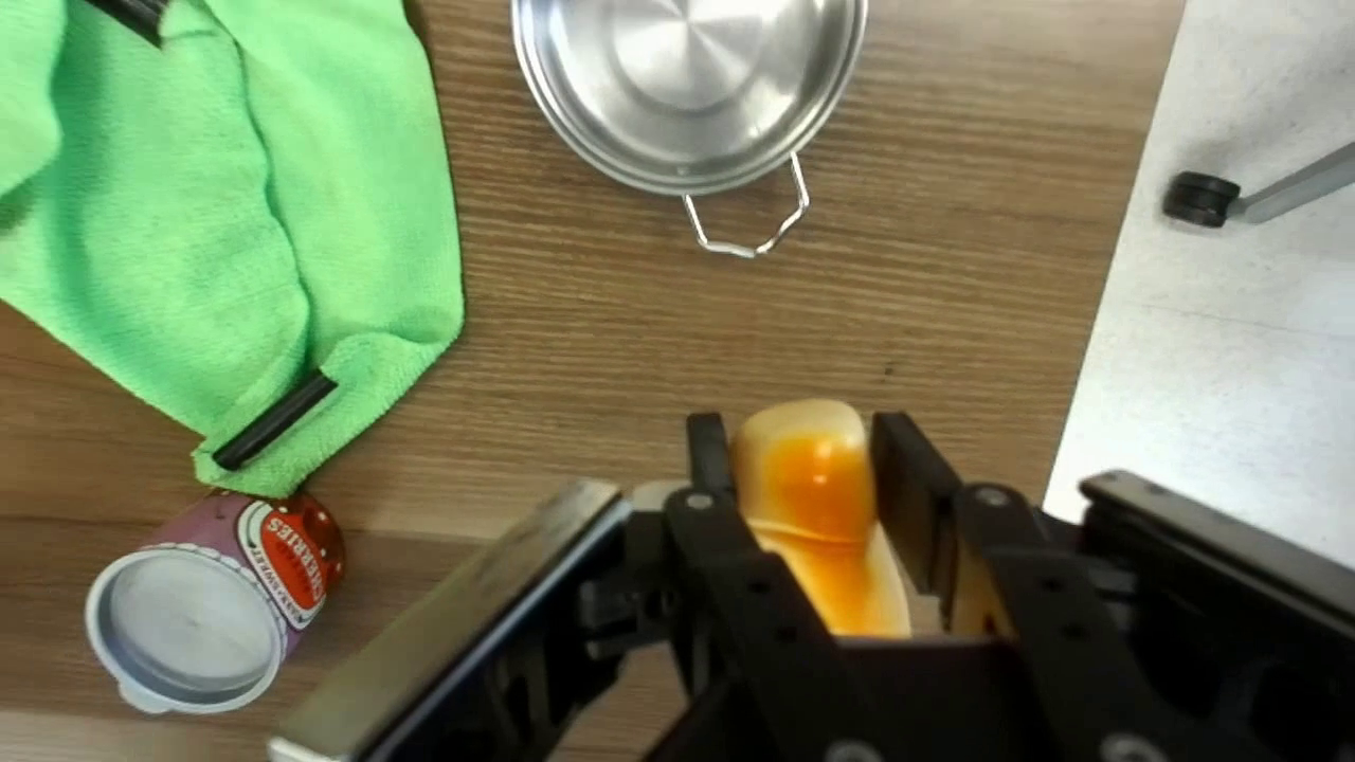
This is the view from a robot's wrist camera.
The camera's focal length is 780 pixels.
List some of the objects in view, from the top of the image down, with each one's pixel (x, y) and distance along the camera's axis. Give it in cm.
1. silver metal pot: [686, 100], 25.5 cm
2. green cloth: [236, 207], 25.7 cm
3. red and white can: [205, 615], 27.9 cm

